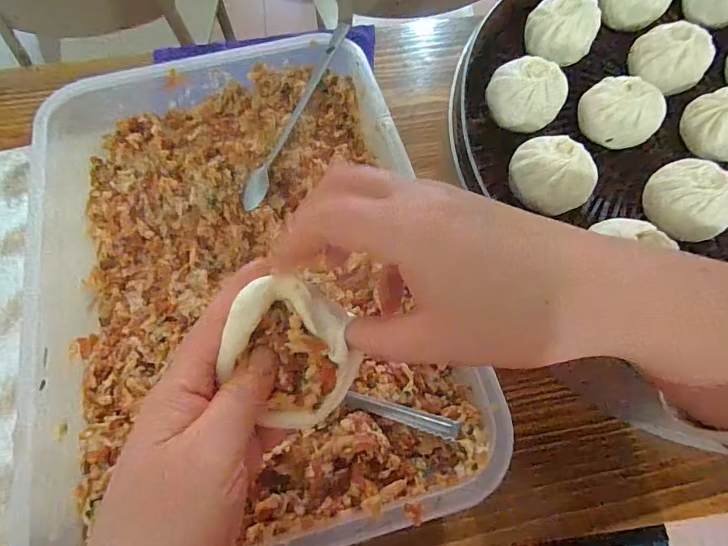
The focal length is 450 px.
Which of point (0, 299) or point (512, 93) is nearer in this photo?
point (512, 93)

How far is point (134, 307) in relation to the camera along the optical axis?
1.163ft

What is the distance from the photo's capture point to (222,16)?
4.046ft

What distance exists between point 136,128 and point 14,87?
0.614 meters

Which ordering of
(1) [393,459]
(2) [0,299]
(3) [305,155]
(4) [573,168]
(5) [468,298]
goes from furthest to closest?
(2) [0,299], (3) [305,155], (4) [573,168], (1) [393,459], (5) [468,298]

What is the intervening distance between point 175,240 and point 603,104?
0.379 meters

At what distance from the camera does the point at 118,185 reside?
0.385 meters

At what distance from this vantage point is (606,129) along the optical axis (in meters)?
0.396

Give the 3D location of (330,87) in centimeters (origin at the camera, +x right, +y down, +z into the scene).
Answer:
(-2.9, -16.3, 39.8)

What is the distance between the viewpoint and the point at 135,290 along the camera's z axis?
1.192 ft

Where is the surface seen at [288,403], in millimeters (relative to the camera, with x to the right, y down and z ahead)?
(-34, 60, 207)

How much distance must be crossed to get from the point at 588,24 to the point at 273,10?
1721 mm

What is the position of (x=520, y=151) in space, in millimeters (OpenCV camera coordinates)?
(128, -99, 370)

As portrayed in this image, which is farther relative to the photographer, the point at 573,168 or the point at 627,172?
the point at 627,172

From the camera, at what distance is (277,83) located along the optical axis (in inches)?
15.83

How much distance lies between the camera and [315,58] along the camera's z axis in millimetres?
396

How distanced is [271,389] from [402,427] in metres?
0.114

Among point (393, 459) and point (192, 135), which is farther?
point (192, 135)

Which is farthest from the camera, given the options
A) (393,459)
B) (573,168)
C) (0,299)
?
(0,299)

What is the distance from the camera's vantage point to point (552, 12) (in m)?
0.421

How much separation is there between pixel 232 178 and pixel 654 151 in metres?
0.379

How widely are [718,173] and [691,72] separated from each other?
0.135 meters

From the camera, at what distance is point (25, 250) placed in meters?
0.458
